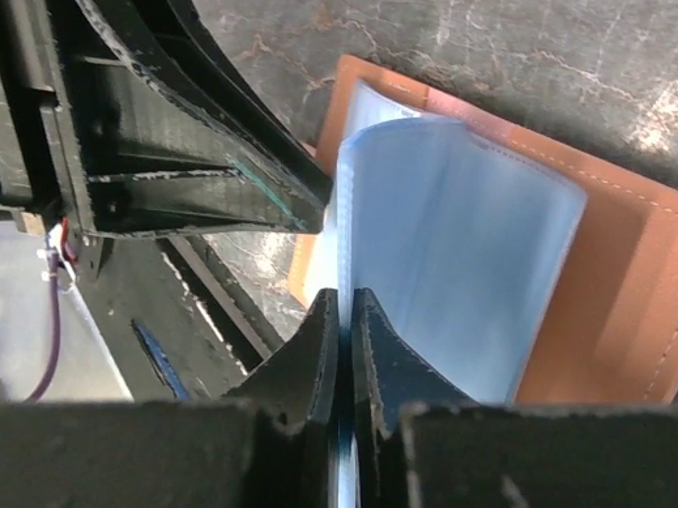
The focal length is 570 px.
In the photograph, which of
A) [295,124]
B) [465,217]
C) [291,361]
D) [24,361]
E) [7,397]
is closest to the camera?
[291,361]

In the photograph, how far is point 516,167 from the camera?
0.156m

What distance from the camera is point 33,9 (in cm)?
15.4

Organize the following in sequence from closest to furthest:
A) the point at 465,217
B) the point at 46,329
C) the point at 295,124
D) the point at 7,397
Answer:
1. the point at 465,217
2. the point at 295,124
3. the point at 46,329
4. the point at 7,397

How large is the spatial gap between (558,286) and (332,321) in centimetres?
7.3

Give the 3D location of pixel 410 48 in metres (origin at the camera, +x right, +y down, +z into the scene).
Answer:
(0.025, -0.071, 0.193)

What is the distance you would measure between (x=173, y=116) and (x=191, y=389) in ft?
0.654

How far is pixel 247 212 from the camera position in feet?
0.664

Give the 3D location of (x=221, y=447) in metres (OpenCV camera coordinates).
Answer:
(-0.007, 0.011, 0.033)

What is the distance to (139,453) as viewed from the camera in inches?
1.28

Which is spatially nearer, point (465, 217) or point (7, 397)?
point (465, 217)

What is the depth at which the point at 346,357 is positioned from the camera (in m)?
0.102

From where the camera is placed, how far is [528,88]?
161 millimetres

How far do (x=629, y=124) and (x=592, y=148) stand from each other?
0.035ft

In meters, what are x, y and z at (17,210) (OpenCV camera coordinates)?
(-0.102, -0.014, 0.181)

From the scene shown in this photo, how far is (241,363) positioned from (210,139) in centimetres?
14.3

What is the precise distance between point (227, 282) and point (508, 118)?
0.186 m

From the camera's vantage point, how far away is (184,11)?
19.4 centimetres

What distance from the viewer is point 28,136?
17.8 cm

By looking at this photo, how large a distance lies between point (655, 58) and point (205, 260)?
9.72 inches

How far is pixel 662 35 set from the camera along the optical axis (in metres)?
0.134

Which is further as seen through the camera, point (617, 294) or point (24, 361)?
point (24, 361)

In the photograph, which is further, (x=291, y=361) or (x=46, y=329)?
(x=46, y=329)
